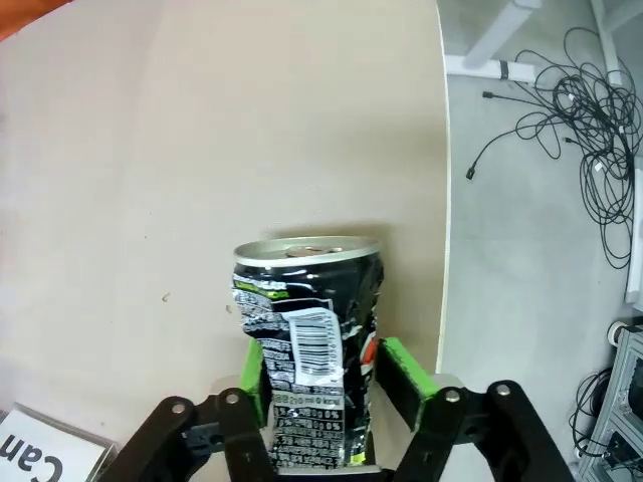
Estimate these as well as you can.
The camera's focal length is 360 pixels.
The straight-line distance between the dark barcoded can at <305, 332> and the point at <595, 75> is 135.1 cm.
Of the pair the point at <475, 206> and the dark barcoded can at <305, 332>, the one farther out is the point at <475, 206>.
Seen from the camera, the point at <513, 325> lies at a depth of 100.0 cm.
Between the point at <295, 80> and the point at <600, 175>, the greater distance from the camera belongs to the point at <600, 175>.
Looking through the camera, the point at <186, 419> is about 8.6 cm away.
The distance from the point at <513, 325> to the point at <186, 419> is 113.2 cm.
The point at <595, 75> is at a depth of 87.0 cm.
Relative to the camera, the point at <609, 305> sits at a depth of 95.8 cm.
